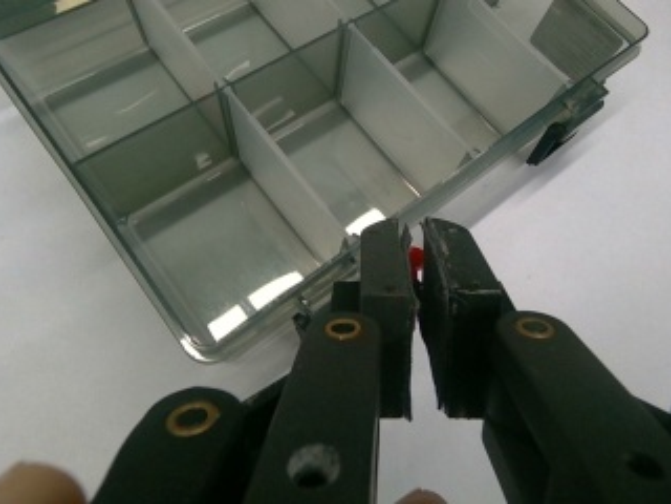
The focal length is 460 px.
(1) depth from camera for the surface at (315, 118)
No need to be exact. Tell me briefly.
Solution: Approximately 18 cm.
(2) Report the depth value at the surface at (500, 108). No need to be exact. Tell me briefly.
Solution: That's 18 cm.
(3) Please tell me the depth of the surface at (252, 154) as seen from the camera. No need to be exact. Tell me briefly.
Solution: Approximately 15 cm.
(4) Estimate depth: the surface at (510, 242). No need to be exact. Tell me briefly.
Solution: 18 cm, roughly.
(5) How far from the camera would you say the surface at (491, 253) is? No need to be exact. Tell me briefly.
Solution: The depth is 17 cm.
(6) quick q: the surface at (518, 196) under 9.2 cm from the cam?
Solution: no
(7) Could you estimate how far the surface at (508, 406) is from the camera? No need to be exact. Tell me briefly.
Solution: Roughly 7 cm from the viewpoint.
